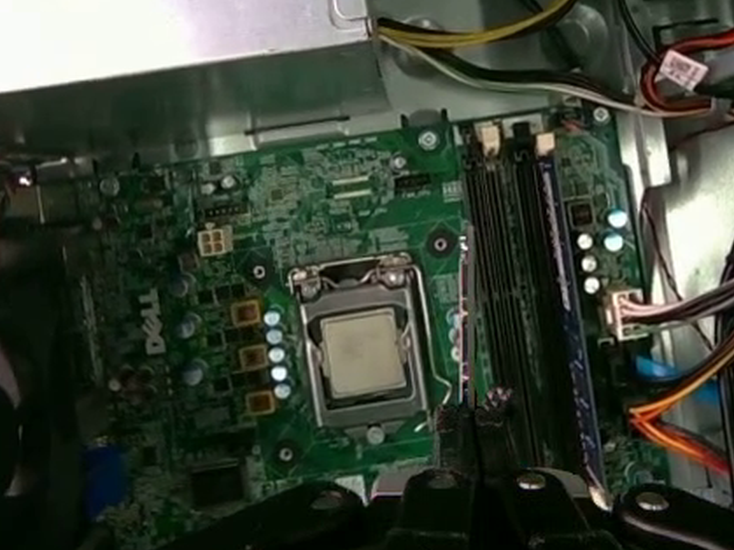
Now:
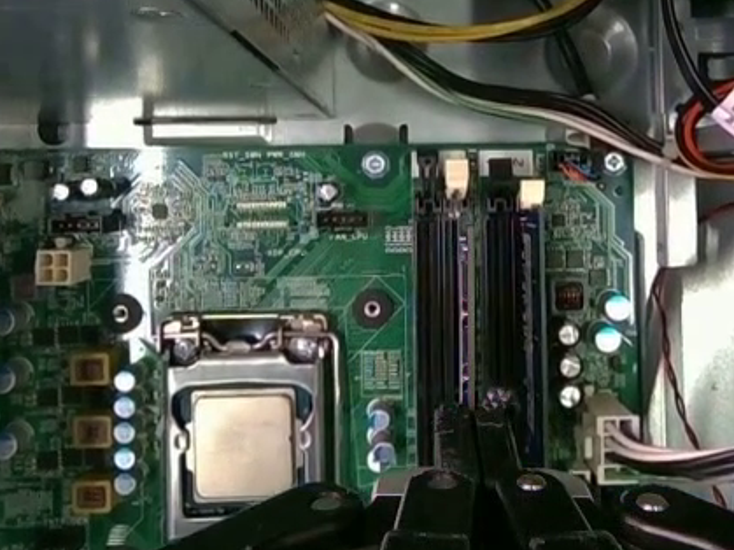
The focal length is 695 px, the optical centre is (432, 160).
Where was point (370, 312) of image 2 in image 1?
[439, 247]
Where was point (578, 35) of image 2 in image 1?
[563, 25]
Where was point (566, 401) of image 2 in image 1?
[590, 289]
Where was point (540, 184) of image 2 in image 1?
[551, 136]
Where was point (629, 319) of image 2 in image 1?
[627, 226]
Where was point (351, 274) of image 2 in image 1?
[421, 221]
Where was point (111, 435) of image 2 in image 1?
[267, 357]
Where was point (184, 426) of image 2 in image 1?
[318, 345]
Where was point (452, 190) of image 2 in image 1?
[488, 149]
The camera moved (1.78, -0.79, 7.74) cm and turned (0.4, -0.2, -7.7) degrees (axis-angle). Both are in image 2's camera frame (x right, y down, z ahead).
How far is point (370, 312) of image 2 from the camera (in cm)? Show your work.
In image 1: (439, 247)
Lens distortion: small
With the camera's turn undone = (439, 247) rotated by (-0.4, 0.2, 7.7) degrees = (429, 252)
Shift in y = 252 - 312 = -60 px
Pixels from centre = 252 - 160 = 92 px
Depth = (focal length * move down - pixels from centre * move ahead) / shift = (695 * (-0.79) - 92 * 7.74) / (-60) = (-549.05 - 712.08) / (-60) = -1261.13 / (-60) = 21.0 cm
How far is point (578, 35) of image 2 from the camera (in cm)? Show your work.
In image 1: (563, 25)
Lens distortion: small
With the camera's turn undone = (563, 25) rotated by (-0.4, 0.2, 7.7) degrees = (582, 49)
Shift in y = 49 - 35 = 14 px
Pixels from centre = 49 - 160 = -111 px
Depth = (focal length * move down - pixels from centre * move ahead) / shift = (695 * (-0.79) - (-111) * 7.74) / 14 = (-549.05 - (-859.14)) / 14 = 310.09 / 14 = 22.1 cm
